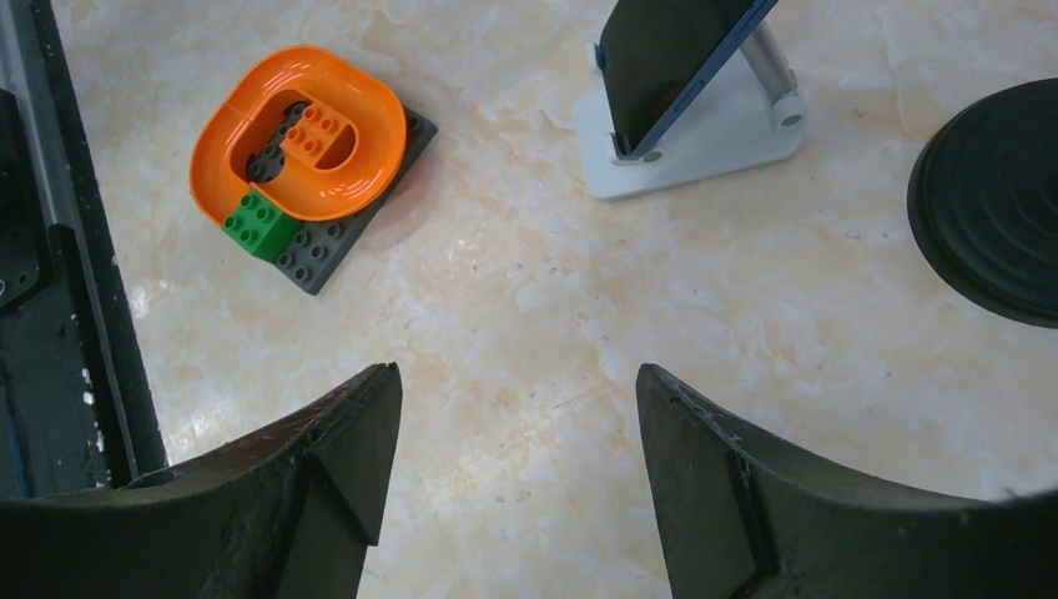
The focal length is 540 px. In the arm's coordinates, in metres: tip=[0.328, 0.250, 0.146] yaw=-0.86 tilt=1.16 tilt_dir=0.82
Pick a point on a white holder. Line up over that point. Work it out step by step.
White holder: pixel (732, 134)
Going straight down, the gripper lands at: (580, 414)
Gap right in the image ≈ 0.085 m
Gap up in the image ≈ 0.140 m
Image right, in the arm's axes = (cos(yaw), sin(yaw)) = (cos(-0.86), sin(-0.86)) = (0.652, -0.758)
Image up, in the arm's axes = (-sin(yaw), cos(yaw)) = (0.758, 0.652)
Move = gap right · image right + gap up · image up = 0.085 · (0.652, -0.758) + 0.140 · (0.758, 0.652) = (0.162, 0.027) m
Target = tip + move = (0.328, 0.250) + (0.162, 0.027) = (0.490, 0.277) m
Length of the move = √(0.162² + 0.027²) = 0.164 m
Lined up already (within 0.02 m)? 0.164 ≥ 0.02, so no
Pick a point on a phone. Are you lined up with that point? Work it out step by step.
Phone: pixel (670, 40)
Going straight down, the gripper lands at: (580, 414)
Gap right in the image ≈ 0.052 m
Gap up in the image ≈ 0.132 m
Image right, in the arm's axes = (cos(yaw), sin(yaw)) = (cos(-0.86), sin(-0.86)) = (0.652, -0.758)
Image up, in the arm's axes = (-sin(yaw), cos(yaw)) = (0.758, 0.652)
Move = gap right · image right + gap up · image up = 0.052 · (0.652, -0.758) + 0.132 · (0.758, 0.652) = (0.134, 0.047) m
Target = tip + move = (0.328, 0.250) + (0.134, 0.047) = (0.462, 0.297) m
Length of the move = √(0.134² + 0.047²) = 0.142 m
Lined up (within 0.02 m)? 0.142 ≥ 0.02, so no
